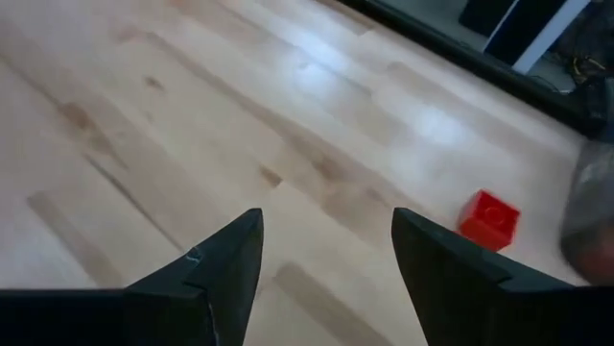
The separation between the fingertips and the red bar block measures seventeen centimetres.
